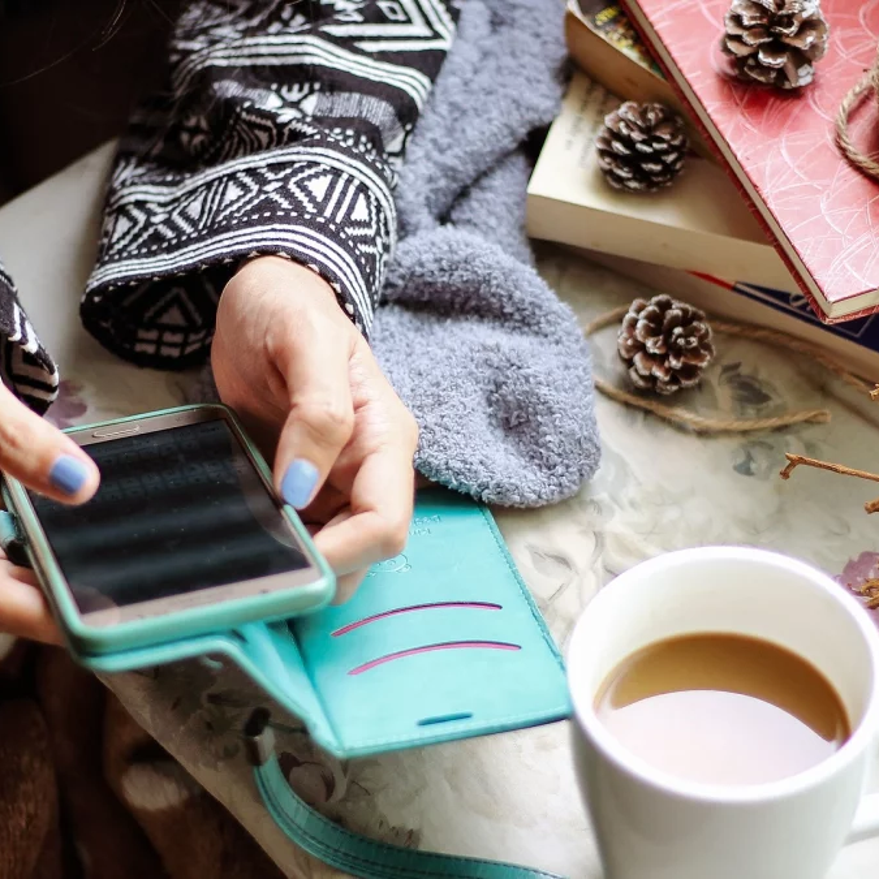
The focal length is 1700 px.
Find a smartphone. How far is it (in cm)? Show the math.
Position in the image: (168, 537)
Edge pixels: (25, 537), (309, 537)
Size in the image = 309 - 25 = 284 px
True size ≈ 8.1 cm
Depth = focal length * true size / size in the image = 1700 * 8.1 / 284 = 48.5 cm
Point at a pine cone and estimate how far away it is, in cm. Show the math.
Position in the image: (666, 344)
Edge pixels: (649, 300), (680, 388)
Size in the image = sqrt((680 - 649)^2 + (388 - 300)^2) = 93 px
True size ≈ 3.3 cm
Depth = focal length * true size / size in the image = 1700 * 3.3 / 93 = 60.3 cm
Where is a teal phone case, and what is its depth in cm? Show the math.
Position in the image: (399, 643)
Edge pixels: (83, 662), (548, 634)
Size in the image = sqrt((548 - 83)^2 + (662 - 634)^2) = 466 px
True size ≈ 13.5 cm
Depth = focal length * true size / size in the image = 1700 * 13.5 / 466 = 49.2 cm
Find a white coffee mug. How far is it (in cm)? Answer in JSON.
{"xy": [779, 808], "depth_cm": 41.6}
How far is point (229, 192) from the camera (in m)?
0.606
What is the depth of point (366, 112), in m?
0.627
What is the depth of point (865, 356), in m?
0.603
